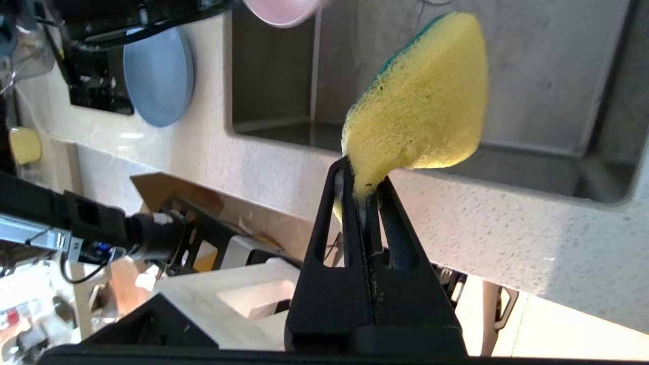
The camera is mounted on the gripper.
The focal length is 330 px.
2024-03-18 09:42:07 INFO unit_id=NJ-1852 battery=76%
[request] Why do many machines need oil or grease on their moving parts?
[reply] Oil or grease reduces friction, so the parts wear down more slowly and run cooler.
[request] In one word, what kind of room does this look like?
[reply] Kitchen
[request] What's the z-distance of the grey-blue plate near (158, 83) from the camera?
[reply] approximately 595 mm
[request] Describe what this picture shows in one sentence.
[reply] A black gripper holds a yellow and green sponge over the edge of a speckled counter with a metal sink, with a blue plate and part of another robot arm also in view.
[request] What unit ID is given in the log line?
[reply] The unit ID is NJ-1852.
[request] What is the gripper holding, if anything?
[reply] The gripper is holding a yellow sponge with a green side.
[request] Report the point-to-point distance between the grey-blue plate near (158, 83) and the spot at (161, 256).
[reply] approximately 321 mm
